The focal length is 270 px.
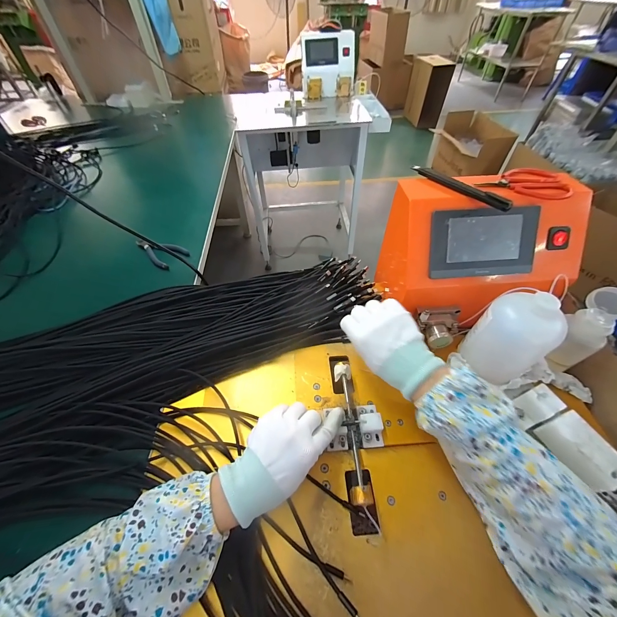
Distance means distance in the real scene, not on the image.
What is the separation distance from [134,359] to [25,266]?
409mm

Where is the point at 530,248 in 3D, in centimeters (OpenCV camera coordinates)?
(29.0, -7.8, 35.2)

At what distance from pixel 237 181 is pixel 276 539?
5.321 feet

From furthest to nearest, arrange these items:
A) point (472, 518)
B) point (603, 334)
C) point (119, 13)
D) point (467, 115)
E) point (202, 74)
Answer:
1. point (467, 115)
2. point (202, 74)
3. point (119, 13)
4. point (603, 334)
5. point (472, 518)

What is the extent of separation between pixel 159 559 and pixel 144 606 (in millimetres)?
36

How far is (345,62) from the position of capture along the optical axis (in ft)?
3.738

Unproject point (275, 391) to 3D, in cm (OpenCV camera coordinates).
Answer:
(-6.8, 17.2, 55.8)

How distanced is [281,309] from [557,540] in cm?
38.1

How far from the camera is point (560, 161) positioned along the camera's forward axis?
146.1 cm

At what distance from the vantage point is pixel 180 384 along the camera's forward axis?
1.238ft

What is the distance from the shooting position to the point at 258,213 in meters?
1.350

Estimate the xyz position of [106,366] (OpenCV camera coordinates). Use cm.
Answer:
(-29.4, 8.4, 39.2)

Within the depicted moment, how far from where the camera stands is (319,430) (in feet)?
0.995

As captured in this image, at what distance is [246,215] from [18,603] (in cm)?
170.0

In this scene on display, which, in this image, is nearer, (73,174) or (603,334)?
(603,334)

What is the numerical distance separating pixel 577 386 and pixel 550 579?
26.9 cm

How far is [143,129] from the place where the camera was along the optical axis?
1119mm

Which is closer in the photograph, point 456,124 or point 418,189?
point 418,189

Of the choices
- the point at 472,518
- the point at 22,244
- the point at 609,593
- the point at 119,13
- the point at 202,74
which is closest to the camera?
the point at 609,593

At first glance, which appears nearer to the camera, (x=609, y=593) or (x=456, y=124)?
(x=609, y=593)

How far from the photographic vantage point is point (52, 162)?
851 millimetres

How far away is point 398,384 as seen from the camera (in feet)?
0.993

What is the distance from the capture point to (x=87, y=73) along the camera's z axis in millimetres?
1186
